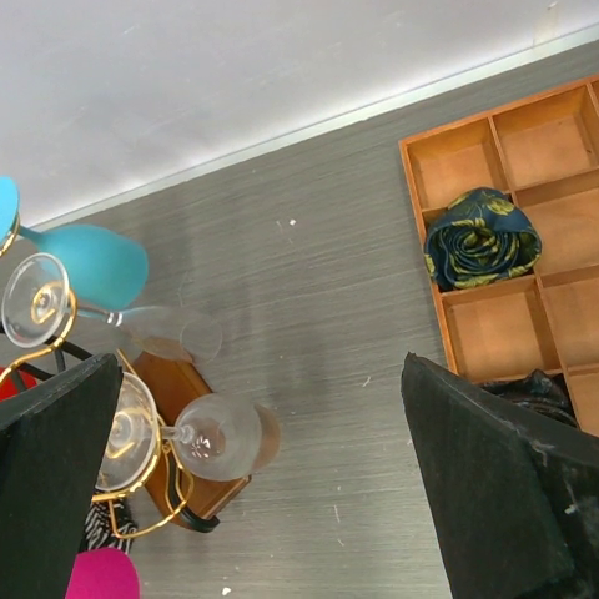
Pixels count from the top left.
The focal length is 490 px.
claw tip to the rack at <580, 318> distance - 40.7 cm
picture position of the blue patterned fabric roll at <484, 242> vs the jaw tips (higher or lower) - higher
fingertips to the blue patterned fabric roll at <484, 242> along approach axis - 25.5 cm
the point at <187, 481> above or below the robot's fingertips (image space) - below
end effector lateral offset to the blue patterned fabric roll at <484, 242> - 20.7 cm right
